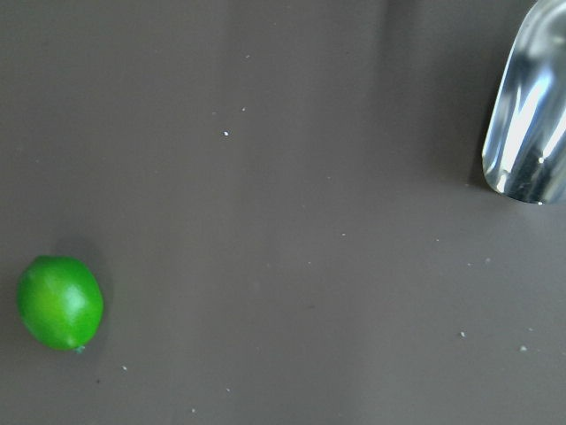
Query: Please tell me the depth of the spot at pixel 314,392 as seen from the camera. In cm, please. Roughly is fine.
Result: 30
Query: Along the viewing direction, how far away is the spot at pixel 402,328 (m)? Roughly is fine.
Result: 0.29
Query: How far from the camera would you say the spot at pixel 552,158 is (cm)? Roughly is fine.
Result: 27
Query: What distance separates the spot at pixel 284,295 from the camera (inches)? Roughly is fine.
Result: 12
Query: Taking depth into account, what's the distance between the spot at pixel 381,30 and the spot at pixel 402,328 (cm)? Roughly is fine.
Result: 22
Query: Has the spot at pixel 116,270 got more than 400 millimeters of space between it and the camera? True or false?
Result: false
